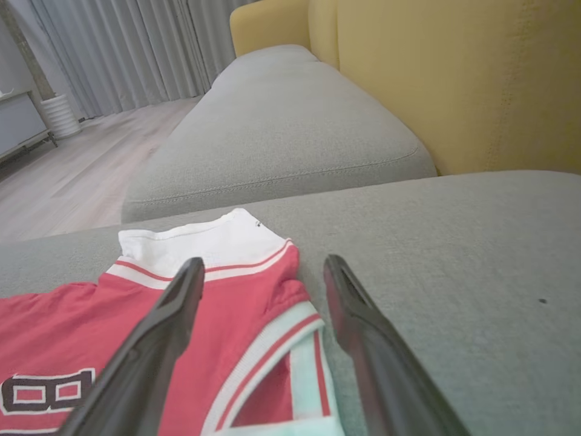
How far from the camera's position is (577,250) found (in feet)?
0.720

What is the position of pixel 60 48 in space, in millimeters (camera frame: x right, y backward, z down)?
(-2452, -3037, -1825)

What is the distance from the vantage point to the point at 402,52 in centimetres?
66.6

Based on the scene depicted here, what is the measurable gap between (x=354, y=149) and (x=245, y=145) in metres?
0.194

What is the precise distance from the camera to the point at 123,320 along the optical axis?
19.1 cm

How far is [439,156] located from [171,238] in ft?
1.571

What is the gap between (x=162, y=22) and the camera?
9.897 feet

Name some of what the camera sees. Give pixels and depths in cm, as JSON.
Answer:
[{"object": "yellow backrest", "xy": [508, 79], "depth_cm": 40.9}, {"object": "jersey", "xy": [247, 303], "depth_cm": 18.7}]

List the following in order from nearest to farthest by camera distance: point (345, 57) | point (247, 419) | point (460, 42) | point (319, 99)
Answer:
point (247, 419), point (460, 42), point (319, 99), point (345, 57)

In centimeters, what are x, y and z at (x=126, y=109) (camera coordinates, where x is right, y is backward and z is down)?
(-191.2, -340.7, -127.5)

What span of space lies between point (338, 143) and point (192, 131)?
0.361 meters

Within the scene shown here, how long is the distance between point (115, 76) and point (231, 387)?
398.7 cm

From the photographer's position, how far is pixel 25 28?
2.663m

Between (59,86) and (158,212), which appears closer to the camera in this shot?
(158,212)

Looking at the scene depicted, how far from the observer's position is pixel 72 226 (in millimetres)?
1180

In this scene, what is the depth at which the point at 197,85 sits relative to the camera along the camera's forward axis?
3.337 meters

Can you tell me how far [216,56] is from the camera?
320.4 centimetres

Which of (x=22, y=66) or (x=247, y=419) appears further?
(x=22, y=66)
